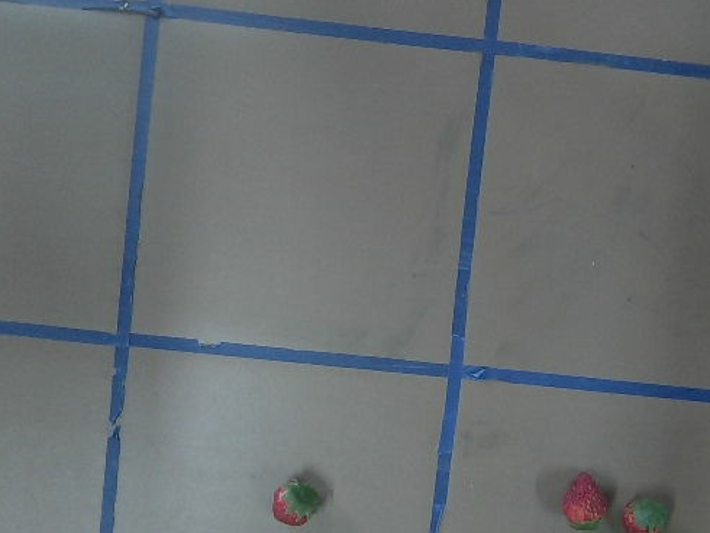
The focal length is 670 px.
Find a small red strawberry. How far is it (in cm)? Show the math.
Position in the image: (583, 503)
Edges: (569, 520), (600, 488)
Apparent size = √((600 − 569)² + (520 − 488)²) = 45 px
Actual size ≈ 3.3 cm
Depth = focal length × actual size ÷ apparent size = 670 × 3.3 ÷ 45 = 49.1 cm
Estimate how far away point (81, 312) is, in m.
0.49
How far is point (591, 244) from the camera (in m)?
0.50
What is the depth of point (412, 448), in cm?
50.4
